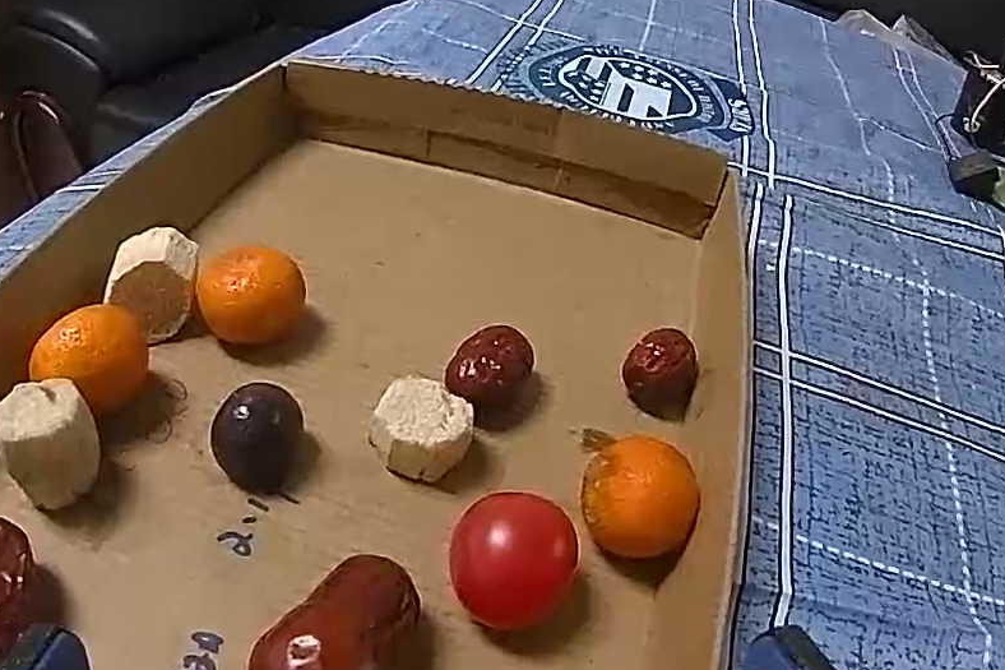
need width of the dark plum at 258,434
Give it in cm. roughly 2.4 cm
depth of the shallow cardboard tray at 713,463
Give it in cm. About 19.4 cm.
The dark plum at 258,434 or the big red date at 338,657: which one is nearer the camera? Going with the big red date.
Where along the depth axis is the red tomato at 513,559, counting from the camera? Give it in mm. 169 mm.
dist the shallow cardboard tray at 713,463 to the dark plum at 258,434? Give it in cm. Best guess: 11.8 cm.
